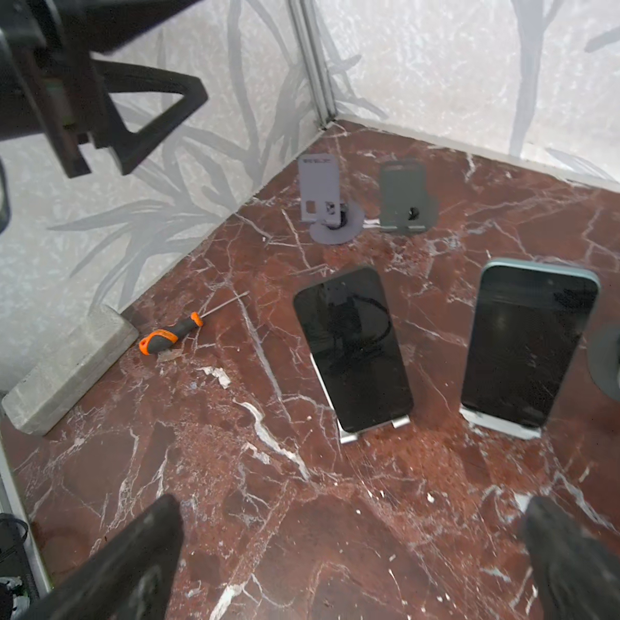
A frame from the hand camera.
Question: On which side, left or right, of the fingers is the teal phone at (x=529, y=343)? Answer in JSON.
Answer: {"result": "right"}

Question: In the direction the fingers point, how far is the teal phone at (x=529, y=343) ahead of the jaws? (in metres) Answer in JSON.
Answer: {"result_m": 0.157}

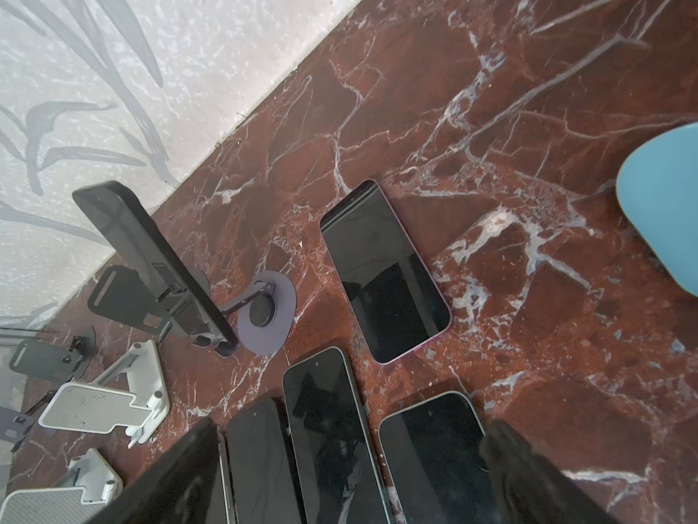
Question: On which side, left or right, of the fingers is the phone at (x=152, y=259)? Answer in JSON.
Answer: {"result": "left"}

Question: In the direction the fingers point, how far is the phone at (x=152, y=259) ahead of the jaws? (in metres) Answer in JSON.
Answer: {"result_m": 0.125}

